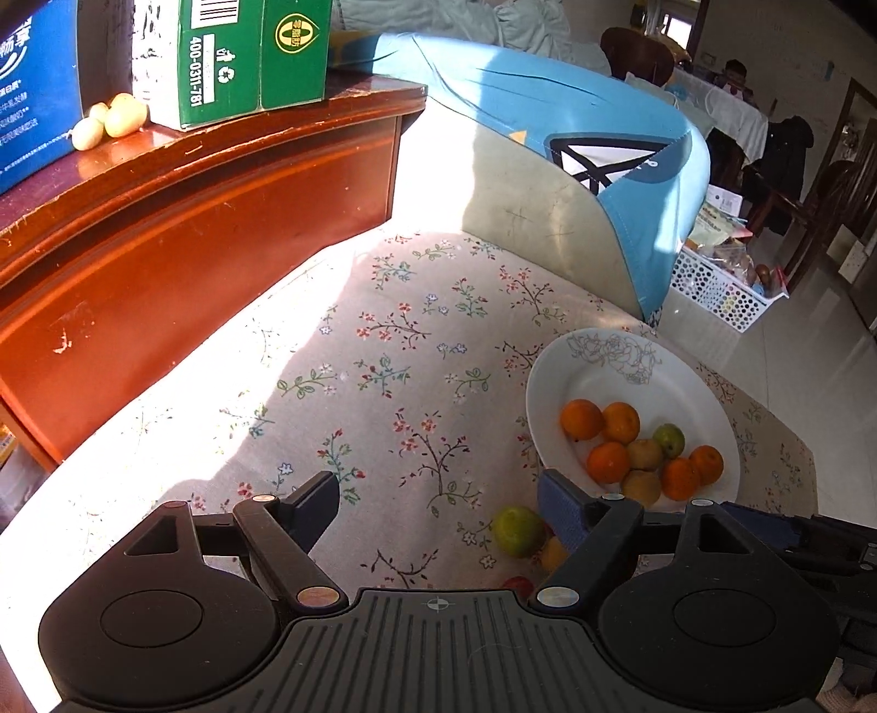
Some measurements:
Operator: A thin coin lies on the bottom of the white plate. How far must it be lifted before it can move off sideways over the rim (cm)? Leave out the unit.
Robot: 1
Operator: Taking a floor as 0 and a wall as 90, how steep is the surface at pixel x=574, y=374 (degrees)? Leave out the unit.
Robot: 15
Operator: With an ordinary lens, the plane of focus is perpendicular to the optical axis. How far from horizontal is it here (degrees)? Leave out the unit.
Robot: 43
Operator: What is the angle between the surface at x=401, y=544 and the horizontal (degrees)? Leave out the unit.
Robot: 0
